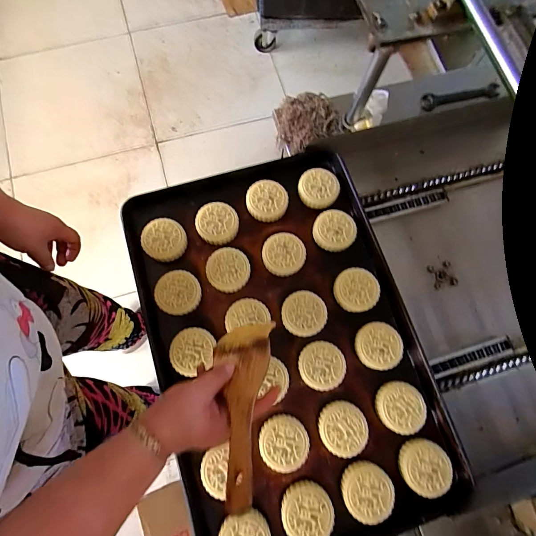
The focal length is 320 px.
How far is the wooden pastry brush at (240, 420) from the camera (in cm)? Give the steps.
Edges: (254, 324), (229, 514)
Real span parallel to the image plane: about 21.8 cm
Apparent span = sqrt((254 - 229)^2 + (514 - 324)^2) = 192 px
Depth = focal length * real span / apparent span = 320 * 21.8 / 192 = 36.3 cm
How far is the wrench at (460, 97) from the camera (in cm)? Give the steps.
Edges: (420, 104), (499, 87)
Real span parallel to the image plane: about 17.5 cm
Apparent span = sqrt((499 - 420)^2 + (104 - 87)^2) = 81 px
Depth = focal length * real span / apparent span = 320 * 17.5 / 81 = 69.1 cm
